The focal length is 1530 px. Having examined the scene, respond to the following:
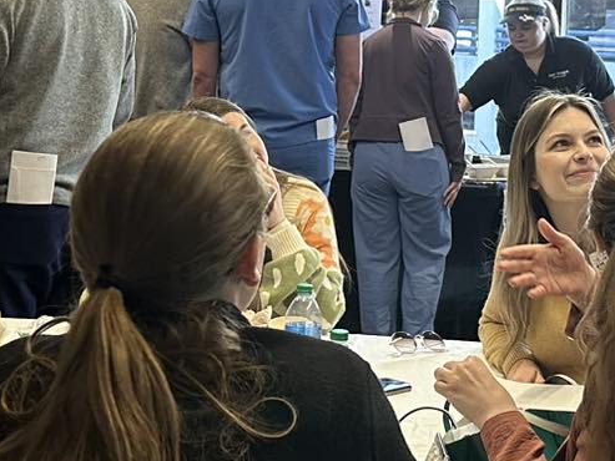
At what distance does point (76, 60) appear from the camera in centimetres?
377

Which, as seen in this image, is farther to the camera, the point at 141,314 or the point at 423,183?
the point at 423,183

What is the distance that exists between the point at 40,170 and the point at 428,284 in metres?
2.26

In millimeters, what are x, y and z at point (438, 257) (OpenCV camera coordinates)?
(483, 99, 5630)

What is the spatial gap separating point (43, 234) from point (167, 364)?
253 cm

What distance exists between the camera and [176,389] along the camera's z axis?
1241 millimetres

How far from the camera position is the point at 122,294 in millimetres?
1251

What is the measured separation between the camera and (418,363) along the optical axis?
2.86 metres

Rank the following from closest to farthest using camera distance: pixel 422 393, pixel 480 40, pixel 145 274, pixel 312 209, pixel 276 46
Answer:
1. pixel 145 274
2. pixel 422 393
3. pixel 312 209
4. pixel 276 46
5. pixel 480 40

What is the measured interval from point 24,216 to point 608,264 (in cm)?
222

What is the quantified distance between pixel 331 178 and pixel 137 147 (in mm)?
4082

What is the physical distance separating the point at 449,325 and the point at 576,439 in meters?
4.32

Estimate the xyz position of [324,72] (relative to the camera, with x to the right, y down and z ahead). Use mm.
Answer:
(56, -509, 4909)

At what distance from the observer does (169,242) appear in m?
1.25

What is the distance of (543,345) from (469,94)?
3.55m

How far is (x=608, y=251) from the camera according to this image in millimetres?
1829

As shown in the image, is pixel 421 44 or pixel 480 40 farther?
pixel 480 40

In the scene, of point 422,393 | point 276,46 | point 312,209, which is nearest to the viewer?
point 422,393

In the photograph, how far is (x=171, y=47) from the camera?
5272mm

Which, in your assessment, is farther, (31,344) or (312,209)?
(312,209)

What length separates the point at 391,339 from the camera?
3036 mm

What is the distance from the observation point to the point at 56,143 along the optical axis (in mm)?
3763

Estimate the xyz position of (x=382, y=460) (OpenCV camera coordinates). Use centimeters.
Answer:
(6, 19, 128)
